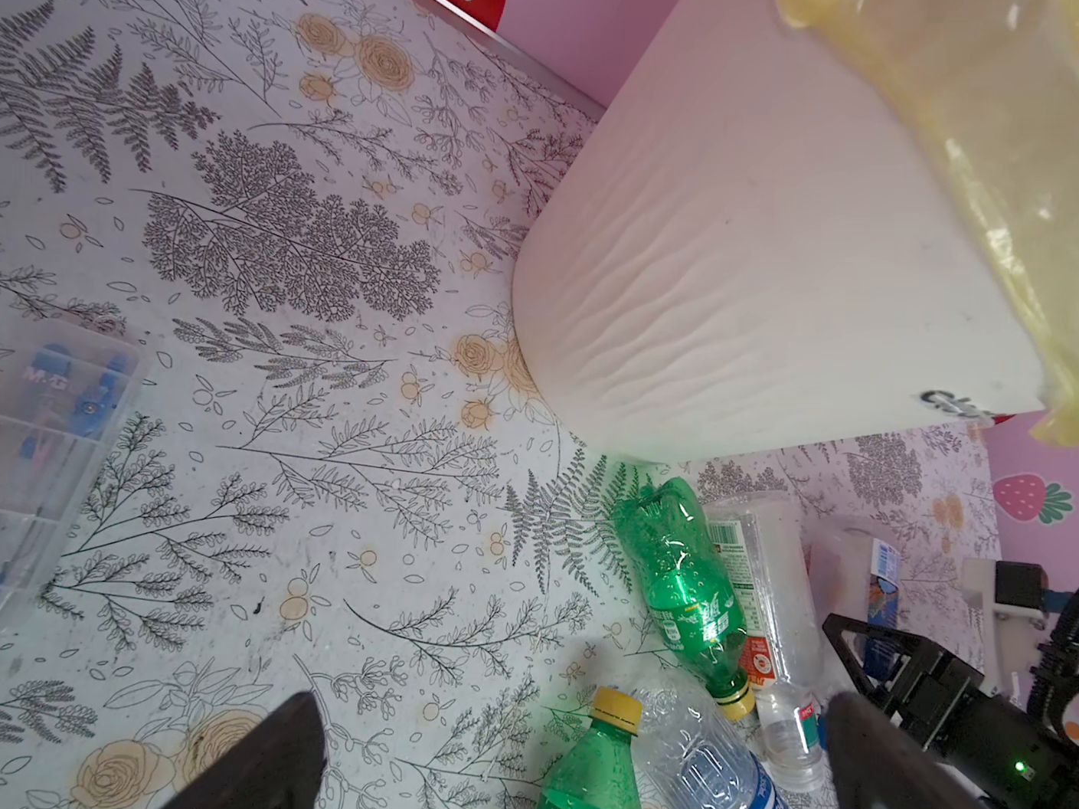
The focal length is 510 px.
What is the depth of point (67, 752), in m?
0.219
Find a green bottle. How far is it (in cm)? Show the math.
Location: (664, 538)
Edges: (643, 488), (747, 715)
Apparent size = sqrt((747 - 643)**2 + (715 - 488)**2) = 250 px
Real size ~ 16.8 cm
Distance from the camera = focal length * real size / apparent size = 510 * 16.8 / 250 = 34.3 cm
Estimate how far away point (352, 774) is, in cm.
27.1
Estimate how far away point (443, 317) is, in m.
0.347
